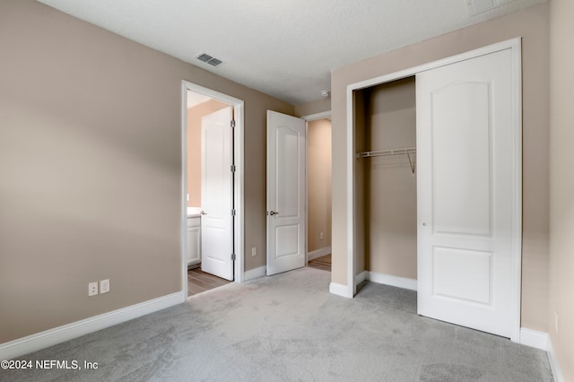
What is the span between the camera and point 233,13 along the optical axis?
7.48ft

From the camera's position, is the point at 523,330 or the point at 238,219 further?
the point at 238,219

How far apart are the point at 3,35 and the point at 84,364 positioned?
245cm

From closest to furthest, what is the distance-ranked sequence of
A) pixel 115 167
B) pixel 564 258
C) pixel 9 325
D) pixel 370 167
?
pixel 564 258 < pixel 9 325 < pixel 115 167 < pixel 370 167

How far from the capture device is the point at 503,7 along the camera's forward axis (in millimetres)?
2201

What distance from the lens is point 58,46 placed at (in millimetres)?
2264

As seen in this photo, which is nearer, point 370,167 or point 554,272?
point 554,272

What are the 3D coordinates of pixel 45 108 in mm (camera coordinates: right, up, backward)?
(-1932, 656, -2189)

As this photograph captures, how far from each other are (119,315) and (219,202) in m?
1.84

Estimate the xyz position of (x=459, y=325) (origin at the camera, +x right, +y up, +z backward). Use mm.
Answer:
(1572, -1229, -2494)

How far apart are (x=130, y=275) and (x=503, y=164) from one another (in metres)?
3.52

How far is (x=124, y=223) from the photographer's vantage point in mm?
2621

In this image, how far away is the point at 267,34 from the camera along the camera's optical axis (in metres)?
2.59

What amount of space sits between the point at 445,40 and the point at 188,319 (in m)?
3.62

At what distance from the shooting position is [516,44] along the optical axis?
224 cm

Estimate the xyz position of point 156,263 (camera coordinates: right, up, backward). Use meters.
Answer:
(-1.36, -0.75, -2.86)

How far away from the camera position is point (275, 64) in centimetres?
320

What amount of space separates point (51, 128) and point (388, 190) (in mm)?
3581

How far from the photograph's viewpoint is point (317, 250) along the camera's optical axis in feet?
17.4

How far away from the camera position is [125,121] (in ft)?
8.68

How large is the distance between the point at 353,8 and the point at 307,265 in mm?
3662

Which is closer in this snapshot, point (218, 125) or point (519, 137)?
point (519, 137)

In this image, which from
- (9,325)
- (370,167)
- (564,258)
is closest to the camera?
(564,258)
